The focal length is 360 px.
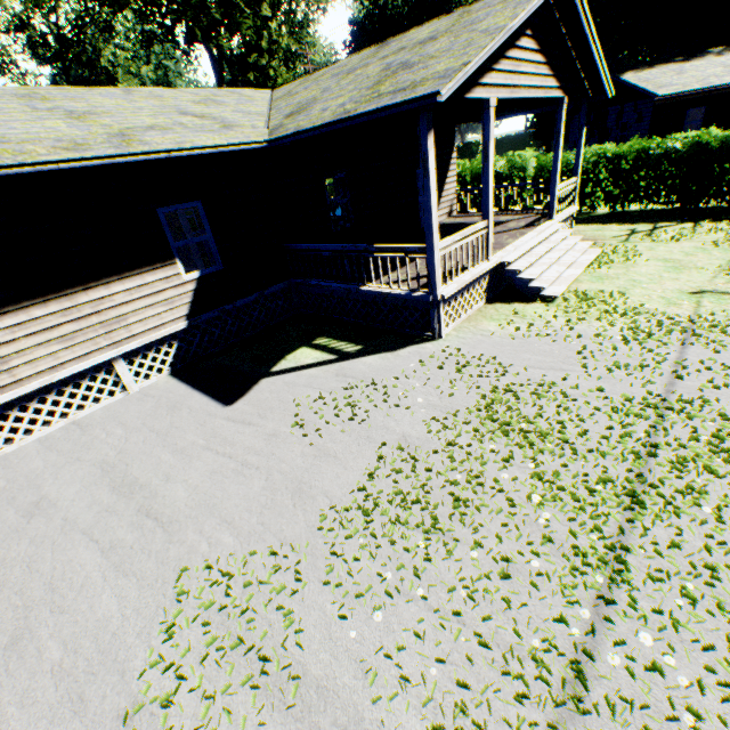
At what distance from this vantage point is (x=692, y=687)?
270 centimetres

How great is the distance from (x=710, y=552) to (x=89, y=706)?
5796 millimetres

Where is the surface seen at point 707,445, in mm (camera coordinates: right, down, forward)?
(4299, 1009, 4578)

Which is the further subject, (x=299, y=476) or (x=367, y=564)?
(x=299, y=476)

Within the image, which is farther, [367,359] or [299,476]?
[367,359]

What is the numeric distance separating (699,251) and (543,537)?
11614 mm

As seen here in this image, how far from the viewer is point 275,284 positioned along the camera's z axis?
413 inches

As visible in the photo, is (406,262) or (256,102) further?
(256,102)

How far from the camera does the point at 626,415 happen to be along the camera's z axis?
522cm

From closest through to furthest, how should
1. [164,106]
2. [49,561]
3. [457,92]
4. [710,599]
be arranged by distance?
[710,599] → [49,561] → [457,92] → [164,106]

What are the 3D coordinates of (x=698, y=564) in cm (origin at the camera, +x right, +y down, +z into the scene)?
(312, 186, 342)

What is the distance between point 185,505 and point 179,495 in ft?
0.87

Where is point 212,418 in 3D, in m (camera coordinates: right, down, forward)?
(-2.87, 1.00, 6.88)

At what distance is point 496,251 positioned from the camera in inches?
406

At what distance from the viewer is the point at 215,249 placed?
8.95 m

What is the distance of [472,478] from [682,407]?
331cm

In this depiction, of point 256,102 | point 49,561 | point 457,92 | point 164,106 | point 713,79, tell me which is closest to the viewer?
point 49,561

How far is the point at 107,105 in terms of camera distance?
8938 millimetres

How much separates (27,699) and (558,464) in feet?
19.5

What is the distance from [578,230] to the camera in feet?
48.7

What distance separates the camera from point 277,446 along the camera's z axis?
231 inches

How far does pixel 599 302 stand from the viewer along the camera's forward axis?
854cm

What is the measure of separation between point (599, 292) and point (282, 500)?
898 centimetres
